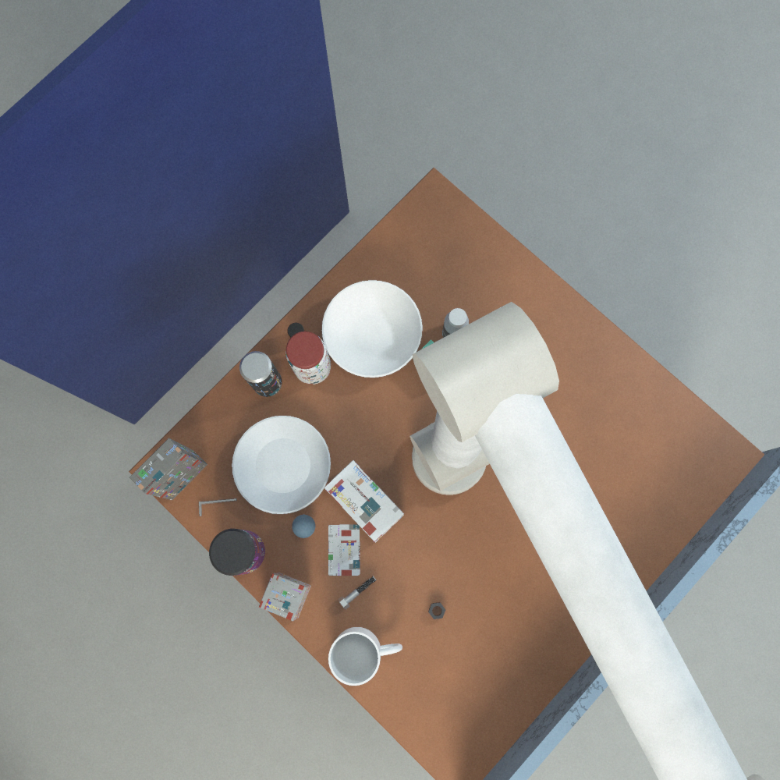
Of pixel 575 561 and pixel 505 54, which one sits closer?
pixel 575 561

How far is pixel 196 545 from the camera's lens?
6.970 feet

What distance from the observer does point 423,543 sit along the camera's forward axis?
1443 millimetres

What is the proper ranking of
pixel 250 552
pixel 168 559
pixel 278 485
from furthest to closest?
pixel 168 559, pixel 278 485, pixel 250 552

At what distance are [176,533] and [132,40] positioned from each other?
51.91 inches

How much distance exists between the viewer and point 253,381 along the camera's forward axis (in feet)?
4.480

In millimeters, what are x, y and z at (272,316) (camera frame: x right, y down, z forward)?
(-313, -197, 2238)

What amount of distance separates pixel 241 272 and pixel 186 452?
74.9 cm

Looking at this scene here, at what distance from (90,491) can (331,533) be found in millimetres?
972

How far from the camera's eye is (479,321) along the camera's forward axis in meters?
0.799

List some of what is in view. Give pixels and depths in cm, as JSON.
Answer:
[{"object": "mug", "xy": [357, 655], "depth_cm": 140.5}, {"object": "bowl", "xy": [372, 328], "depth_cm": 151.3}]

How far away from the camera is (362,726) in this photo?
6.686 ft

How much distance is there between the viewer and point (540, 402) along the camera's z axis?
31.27 inches

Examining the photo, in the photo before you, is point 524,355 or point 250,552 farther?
point 250,552

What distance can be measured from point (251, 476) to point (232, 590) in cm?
74.9

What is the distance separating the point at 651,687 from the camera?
772mm

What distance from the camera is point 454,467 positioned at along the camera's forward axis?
127.2cm

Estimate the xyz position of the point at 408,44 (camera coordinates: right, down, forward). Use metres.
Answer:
(0.052, -0.983, 2.388)
